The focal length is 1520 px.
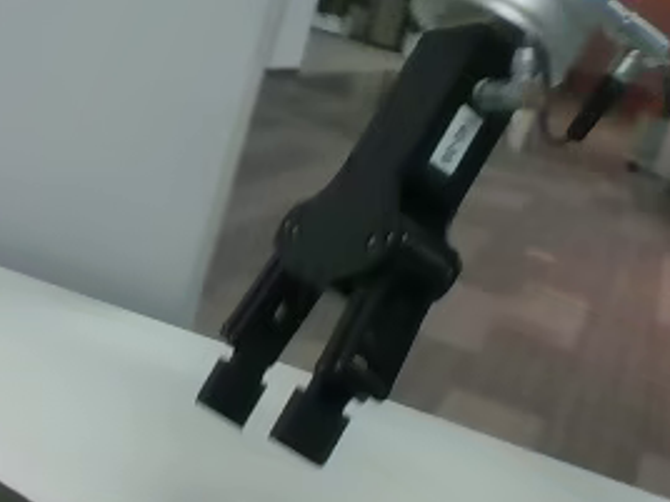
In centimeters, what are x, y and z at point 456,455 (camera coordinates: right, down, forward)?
(6.2, 10.7, 80.0)

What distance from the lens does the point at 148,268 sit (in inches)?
36.57

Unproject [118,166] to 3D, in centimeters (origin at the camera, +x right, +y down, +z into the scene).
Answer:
(-13.2, -5.2, 92.2)

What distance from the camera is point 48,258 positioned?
3.082 feet

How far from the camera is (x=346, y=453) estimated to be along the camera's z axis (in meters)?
0.755

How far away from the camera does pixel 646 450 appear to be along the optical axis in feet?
10.938

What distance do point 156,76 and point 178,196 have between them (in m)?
0.074

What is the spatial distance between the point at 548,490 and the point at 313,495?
157 mm

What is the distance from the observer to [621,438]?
336.7 centimetres

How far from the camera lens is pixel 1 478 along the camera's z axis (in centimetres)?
60.0

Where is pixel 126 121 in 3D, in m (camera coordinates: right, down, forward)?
(-0.126, -0.079, 0.916)

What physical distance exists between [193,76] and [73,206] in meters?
0.112

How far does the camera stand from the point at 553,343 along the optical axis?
403.5 cm

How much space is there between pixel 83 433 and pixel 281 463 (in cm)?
9.6

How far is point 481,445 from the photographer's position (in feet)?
2.718

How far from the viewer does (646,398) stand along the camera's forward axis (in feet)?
12.237

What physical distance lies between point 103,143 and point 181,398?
0.220 metres
